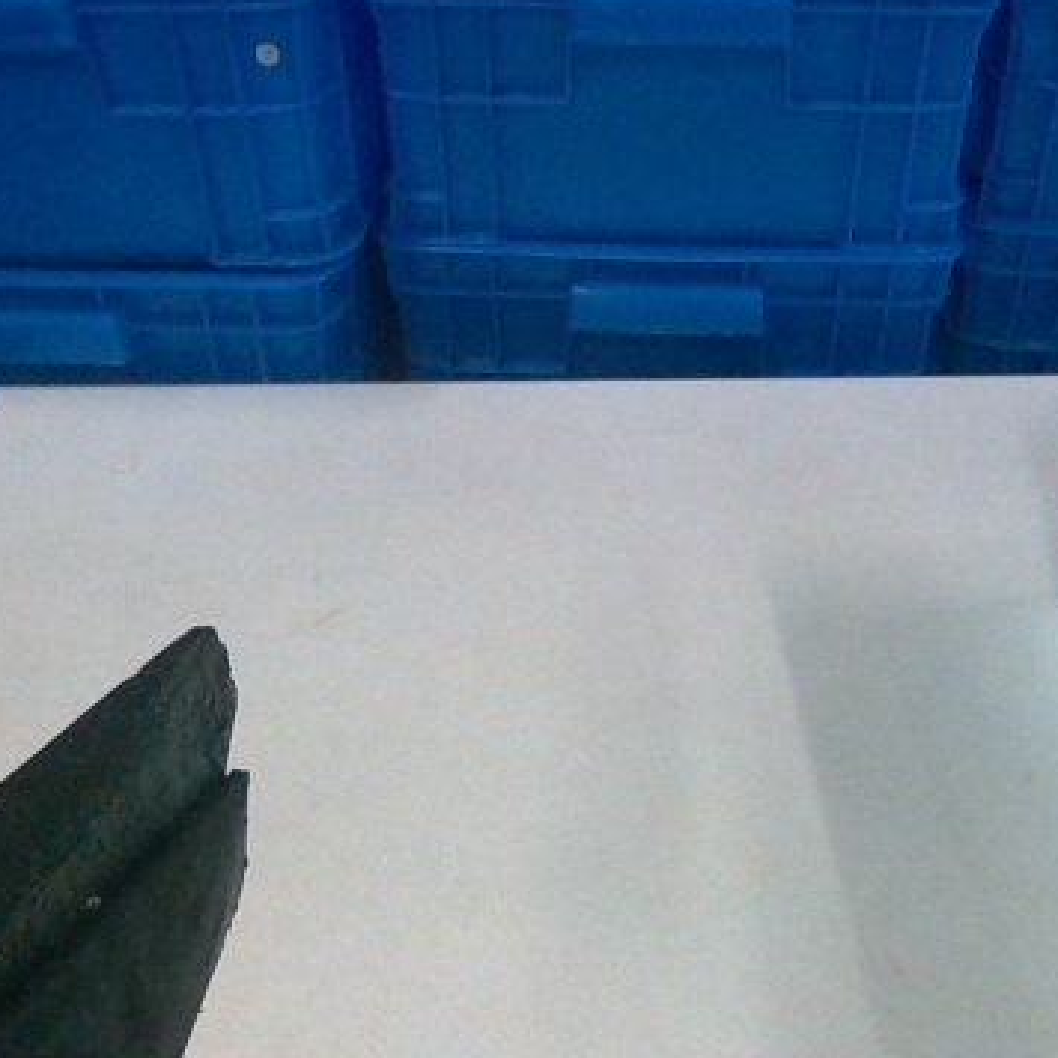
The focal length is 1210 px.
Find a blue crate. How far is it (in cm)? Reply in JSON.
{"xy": [716, 87], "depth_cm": 58.3}
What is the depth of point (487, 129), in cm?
59.8
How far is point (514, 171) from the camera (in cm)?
61.0
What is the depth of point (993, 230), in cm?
66.0
